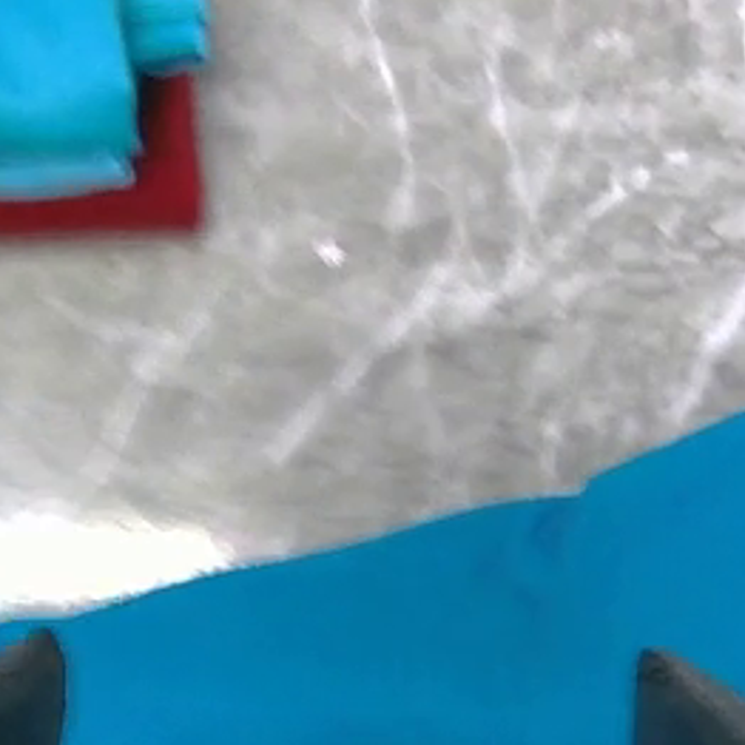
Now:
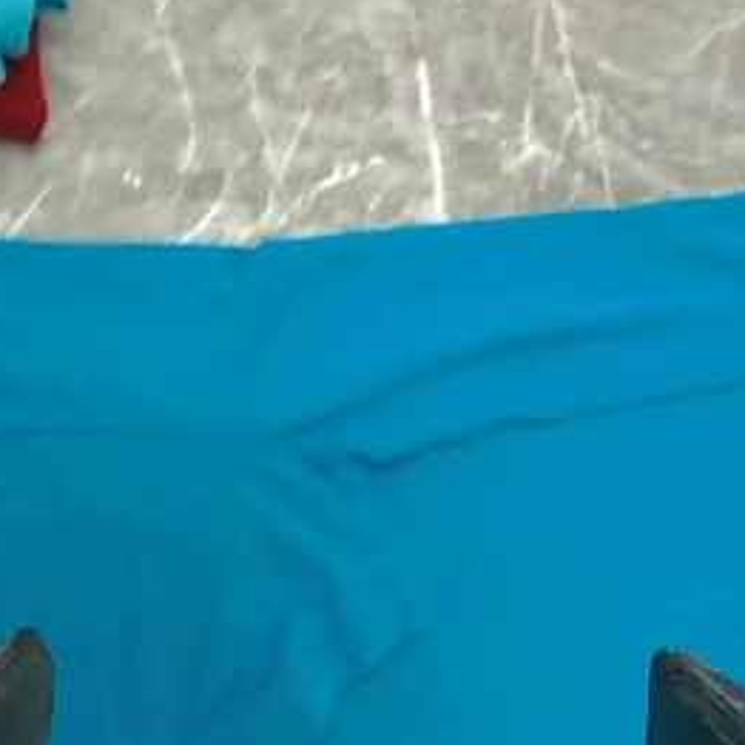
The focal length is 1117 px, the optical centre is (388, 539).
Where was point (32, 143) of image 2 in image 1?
[193, 231]
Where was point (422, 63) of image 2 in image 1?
out of view
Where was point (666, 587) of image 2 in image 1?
out of view
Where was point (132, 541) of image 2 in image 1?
out of view
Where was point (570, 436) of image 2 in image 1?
out of view
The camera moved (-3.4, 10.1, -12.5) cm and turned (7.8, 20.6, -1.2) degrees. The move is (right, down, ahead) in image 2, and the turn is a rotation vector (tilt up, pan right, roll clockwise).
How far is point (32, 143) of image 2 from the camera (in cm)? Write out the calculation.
Match in image 1: (193, 231)
Lens distortion: small
With the camera's turn undone = (193, 231) rotated by (-7.8, -20.6, 1.2) degrees = (-250, 351)
Disparity in x = -250 - 32 = -282 px
Pixels from centre = -250 - 388 = -638 px
Depth = (focal length · move right - pixels from centre · move ahead) / disparity = (1117 · (-3.4) - (-638) · (-12.5)) / (-282) = (-3797.8 - 7975) / (-282) = -11772.8 / (-282) = 41.7 cm
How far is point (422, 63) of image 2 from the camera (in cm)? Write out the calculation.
Match in image 1: out of view, so can't triangulate
Estimated depth ≈ 53.7 cm
